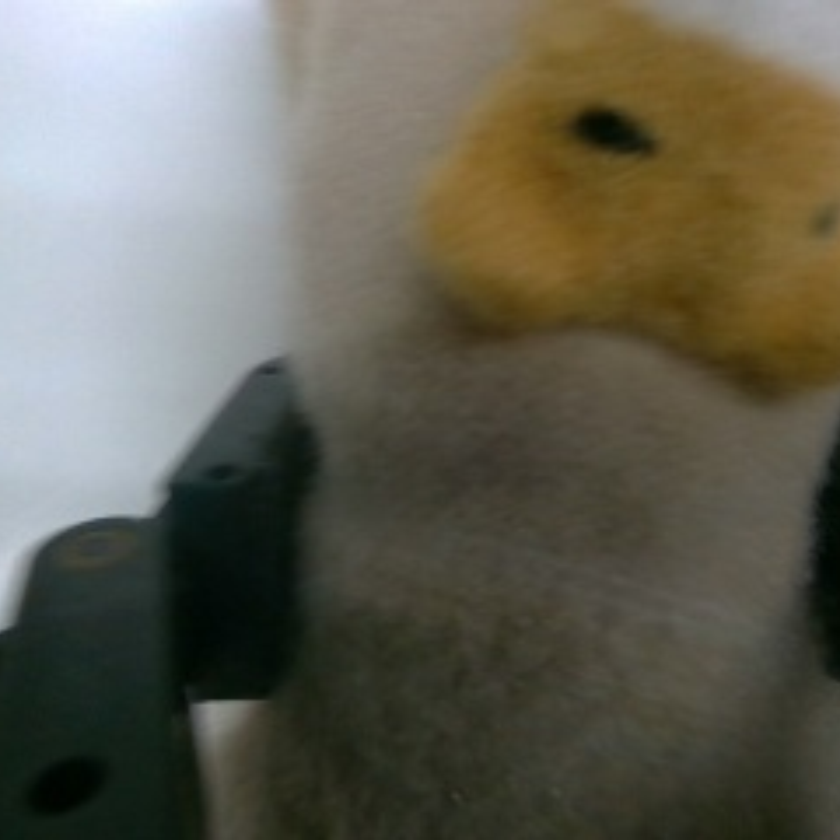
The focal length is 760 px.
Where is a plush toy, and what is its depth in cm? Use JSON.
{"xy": [603, 306], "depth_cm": 7.1}
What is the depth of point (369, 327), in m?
0.076
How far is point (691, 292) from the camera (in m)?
0.070
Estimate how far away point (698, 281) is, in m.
0.070
